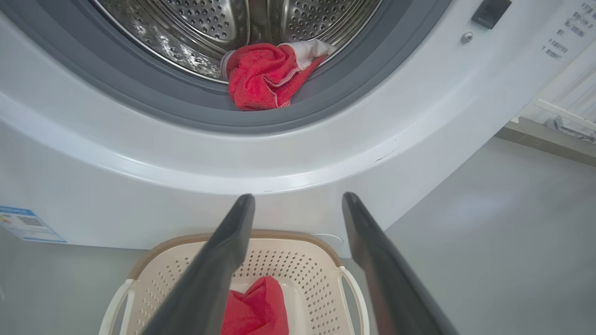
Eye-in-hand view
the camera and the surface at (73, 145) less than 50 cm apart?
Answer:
yes
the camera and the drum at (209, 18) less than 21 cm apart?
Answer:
no
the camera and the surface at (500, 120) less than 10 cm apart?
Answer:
no
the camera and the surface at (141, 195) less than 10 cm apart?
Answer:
no
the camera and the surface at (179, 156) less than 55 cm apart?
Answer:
yes
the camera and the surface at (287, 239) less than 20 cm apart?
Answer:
no
